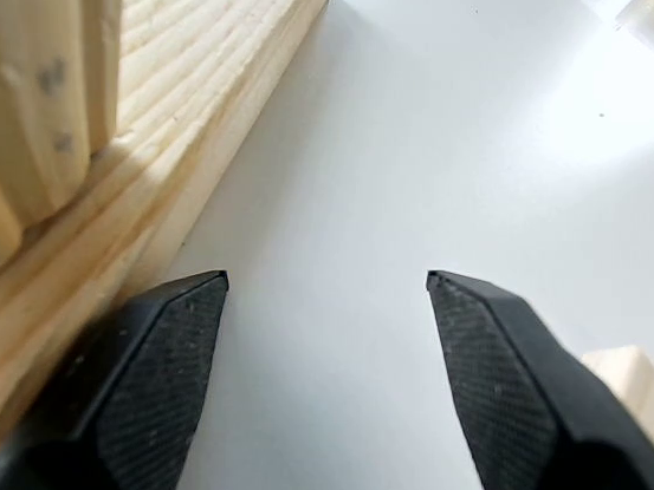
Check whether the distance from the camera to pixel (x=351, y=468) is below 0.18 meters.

Yes.

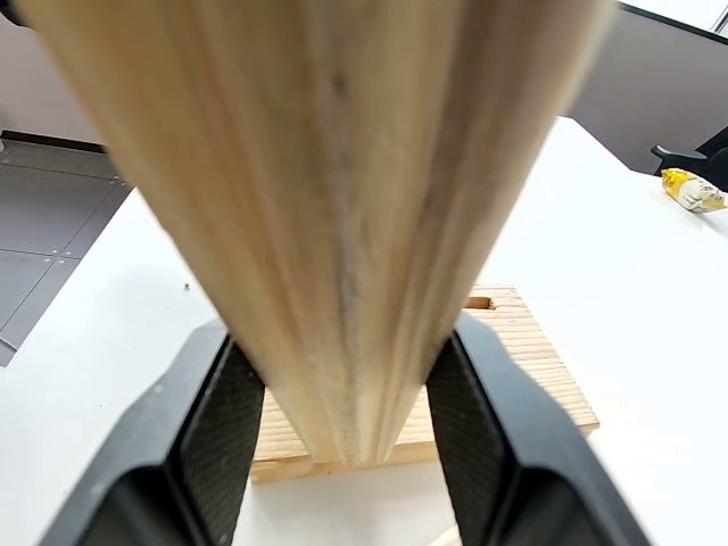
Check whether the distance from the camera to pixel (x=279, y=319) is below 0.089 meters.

Yes.

